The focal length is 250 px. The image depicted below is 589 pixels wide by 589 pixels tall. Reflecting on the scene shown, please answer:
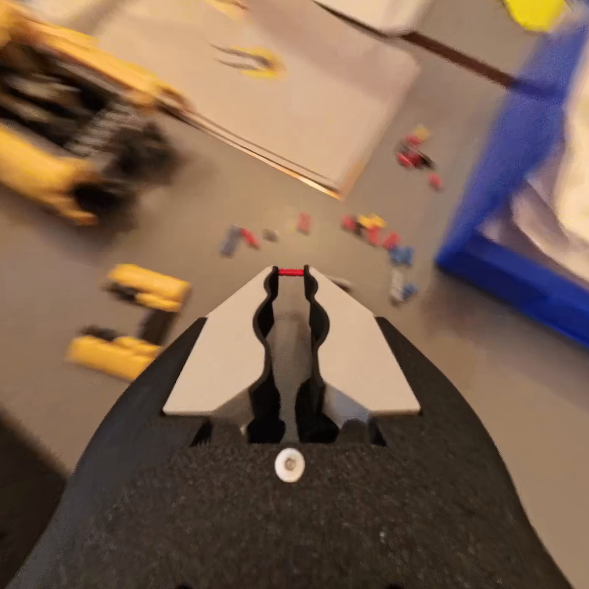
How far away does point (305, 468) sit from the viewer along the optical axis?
4.9cm

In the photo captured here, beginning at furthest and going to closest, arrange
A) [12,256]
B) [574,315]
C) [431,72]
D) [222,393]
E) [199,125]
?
[431,72]
[199,125]
[12,256]
[574,315]
[222,393]

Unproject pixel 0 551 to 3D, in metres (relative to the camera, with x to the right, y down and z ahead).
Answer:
(-0.141, 0.124, 0.119)

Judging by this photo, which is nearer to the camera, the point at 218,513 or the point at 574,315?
the point at 218,513

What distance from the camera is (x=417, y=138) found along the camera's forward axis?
225mm

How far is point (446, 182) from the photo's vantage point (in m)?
0.218

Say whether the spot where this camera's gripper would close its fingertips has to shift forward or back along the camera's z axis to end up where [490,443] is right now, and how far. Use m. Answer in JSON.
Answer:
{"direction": "back", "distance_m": 0.095}

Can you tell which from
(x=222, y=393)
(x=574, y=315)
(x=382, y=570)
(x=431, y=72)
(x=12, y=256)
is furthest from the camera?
(x=431, y=72)

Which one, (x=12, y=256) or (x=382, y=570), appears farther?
(x=12, y=256)

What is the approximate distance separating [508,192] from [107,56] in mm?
265

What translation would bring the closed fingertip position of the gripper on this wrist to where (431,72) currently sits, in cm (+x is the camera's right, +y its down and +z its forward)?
(14.1, -21.3, 10.1)

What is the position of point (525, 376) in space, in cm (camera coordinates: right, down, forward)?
(16.5, 5.8, 17.6)

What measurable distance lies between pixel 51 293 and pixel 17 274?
1.17 inches

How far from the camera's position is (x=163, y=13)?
9.15 inches

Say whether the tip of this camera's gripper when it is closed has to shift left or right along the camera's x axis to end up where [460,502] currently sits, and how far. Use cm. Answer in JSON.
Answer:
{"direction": "right", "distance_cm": 3.1}

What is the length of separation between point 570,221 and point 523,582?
0.177m

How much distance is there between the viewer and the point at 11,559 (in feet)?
0.389

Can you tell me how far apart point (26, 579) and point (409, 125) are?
0.320m

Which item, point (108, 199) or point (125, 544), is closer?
point (125, 544)

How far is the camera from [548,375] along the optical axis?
0.580 feet

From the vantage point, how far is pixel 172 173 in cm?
20.5

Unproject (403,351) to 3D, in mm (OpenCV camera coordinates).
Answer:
(36, 18, 80)

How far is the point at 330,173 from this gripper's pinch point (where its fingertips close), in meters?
0.112

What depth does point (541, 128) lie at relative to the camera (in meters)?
0.115

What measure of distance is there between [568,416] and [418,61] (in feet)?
1.121

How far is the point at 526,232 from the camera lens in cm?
14.4

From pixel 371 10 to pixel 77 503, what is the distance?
431 mm
